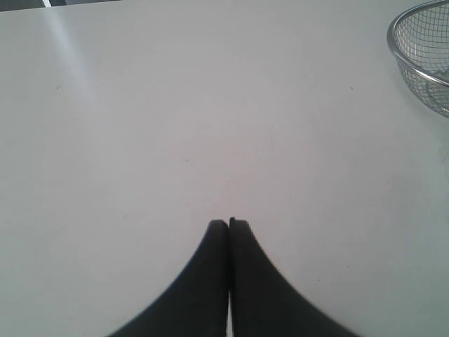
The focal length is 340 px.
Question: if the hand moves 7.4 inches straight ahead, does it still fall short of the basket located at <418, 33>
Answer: Yep

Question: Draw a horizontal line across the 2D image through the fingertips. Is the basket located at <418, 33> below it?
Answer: Nope.

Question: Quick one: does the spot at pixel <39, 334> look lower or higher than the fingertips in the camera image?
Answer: In the camera image, the spot at pixel <39, 334> appears lower than the fingertips.

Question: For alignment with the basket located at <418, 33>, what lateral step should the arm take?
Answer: Measured left/right from the fingertips, the basket located at <418, 33> sits 21.8 centimetres right.

